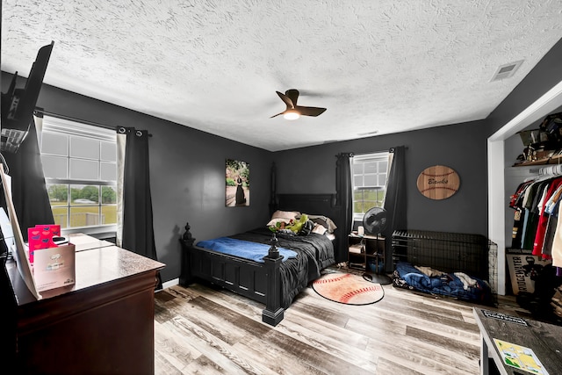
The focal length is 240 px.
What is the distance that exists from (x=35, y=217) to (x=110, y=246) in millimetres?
1139

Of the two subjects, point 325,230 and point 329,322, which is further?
point 325,230

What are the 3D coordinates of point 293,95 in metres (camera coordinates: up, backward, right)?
(0.94, -2.41, 0.13)

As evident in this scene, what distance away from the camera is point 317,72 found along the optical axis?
210 cm

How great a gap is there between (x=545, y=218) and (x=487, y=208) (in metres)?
1.37

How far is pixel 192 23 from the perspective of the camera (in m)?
1.55

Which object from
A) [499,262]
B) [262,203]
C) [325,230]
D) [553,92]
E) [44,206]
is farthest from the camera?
[262,203]

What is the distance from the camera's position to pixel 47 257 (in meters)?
0.94

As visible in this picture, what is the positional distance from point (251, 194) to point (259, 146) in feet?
3.40

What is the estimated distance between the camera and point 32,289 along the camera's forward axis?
845mm

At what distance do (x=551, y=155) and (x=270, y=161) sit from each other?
4284 mm

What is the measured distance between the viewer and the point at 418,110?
9.84ft

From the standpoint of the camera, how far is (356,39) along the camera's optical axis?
66.2 inches

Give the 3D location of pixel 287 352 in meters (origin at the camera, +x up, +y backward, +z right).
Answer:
(-1.40, -2.02, 0.06)

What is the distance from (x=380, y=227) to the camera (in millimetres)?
3645

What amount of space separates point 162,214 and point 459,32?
3.57m

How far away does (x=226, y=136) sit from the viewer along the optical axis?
4.22 meters

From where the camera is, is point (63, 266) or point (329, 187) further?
point (329, 187)

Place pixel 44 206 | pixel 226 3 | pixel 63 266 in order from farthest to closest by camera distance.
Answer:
pixel 44 206 > pixel 226 3 > pixel 63 266

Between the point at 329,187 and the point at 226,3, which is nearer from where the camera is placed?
the point at 226,3

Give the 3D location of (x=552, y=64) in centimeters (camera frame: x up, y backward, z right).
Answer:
(92, -177, 203)

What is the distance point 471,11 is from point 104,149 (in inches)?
142

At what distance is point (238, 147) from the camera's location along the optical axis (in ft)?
15.0
